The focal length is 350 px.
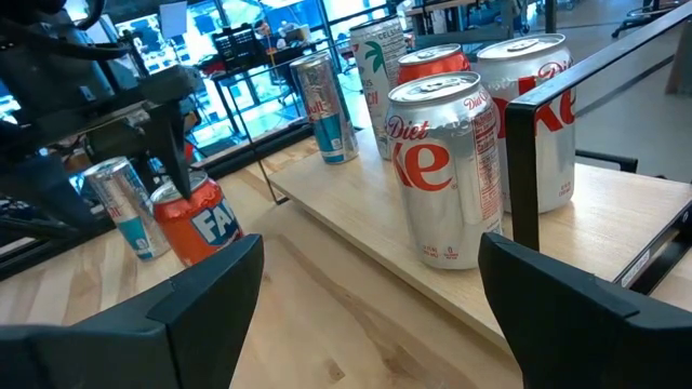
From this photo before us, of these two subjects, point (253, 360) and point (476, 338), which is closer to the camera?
point (476, 338)

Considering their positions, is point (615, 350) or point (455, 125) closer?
point (615, 350)

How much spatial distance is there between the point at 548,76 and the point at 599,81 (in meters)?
3.263

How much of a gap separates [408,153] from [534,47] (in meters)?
0.109

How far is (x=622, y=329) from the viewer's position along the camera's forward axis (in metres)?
0.064

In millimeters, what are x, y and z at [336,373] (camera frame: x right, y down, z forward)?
(-7, 132, 258)

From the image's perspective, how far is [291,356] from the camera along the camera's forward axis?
0.282 metres

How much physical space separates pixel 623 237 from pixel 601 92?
3.004 m

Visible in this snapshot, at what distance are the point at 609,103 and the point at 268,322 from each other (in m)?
2.894

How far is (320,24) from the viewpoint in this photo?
11.353ft

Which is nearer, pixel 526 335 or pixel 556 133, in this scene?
pixel 526 335

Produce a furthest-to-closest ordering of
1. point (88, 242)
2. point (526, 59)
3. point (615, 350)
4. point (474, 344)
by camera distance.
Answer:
point (88, 242) > point (474, 344) > point (526, 59) > point (615, 350)

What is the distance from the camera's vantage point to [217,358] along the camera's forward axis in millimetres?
77

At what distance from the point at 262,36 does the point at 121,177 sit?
2.739 meters

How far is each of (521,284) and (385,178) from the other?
1.050 ft

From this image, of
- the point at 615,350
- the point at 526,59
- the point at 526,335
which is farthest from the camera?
the point at 526,59

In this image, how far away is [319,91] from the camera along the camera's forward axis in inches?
17.02

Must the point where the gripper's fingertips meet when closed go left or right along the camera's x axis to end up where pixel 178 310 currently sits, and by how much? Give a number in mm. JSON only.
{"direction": "left", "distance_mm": 40}

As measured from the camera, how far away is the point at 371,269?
0.345 metres

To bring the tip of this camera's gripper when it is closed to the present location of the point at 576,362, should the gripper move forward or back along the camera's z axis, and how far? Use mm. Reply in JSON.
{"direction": "back", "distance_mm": 35}

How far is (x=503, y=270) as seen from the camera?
99mm

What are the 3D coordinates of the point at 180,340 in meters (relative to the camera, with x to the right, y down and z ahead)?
(-0.029, 0.026, 0.062)

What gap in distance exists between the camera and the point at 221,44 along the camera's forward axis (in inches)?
103.82

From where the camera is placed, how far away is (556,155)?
0.826ft

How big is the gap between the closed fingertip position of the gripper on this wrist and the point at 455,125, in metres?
0.110

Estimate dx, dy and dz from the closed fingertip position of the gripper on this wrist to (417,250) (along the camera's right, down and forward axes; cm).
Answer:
(4.3, 2.5, 15.7)

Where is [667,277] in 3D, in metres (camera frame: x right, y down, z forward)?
(0.230, 0.061, 0.252)
